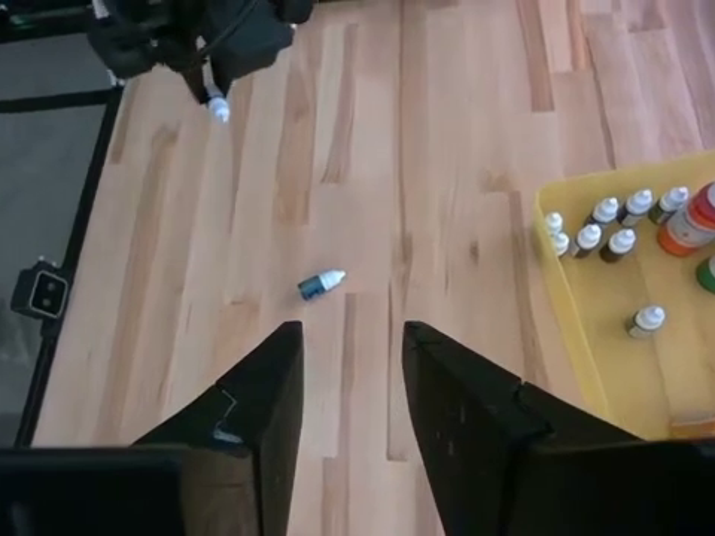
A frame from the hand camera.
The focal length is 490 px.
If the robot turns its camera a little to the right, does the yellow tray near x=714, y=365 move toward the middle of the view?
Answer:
yes
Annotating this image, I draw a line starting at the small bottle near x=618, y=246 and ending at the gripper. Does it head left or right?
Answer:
left
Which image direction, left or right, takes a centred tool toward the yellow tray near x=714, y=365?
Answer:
right
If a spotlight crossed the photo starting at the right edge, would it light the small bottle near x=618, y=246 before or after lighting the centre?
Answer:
before
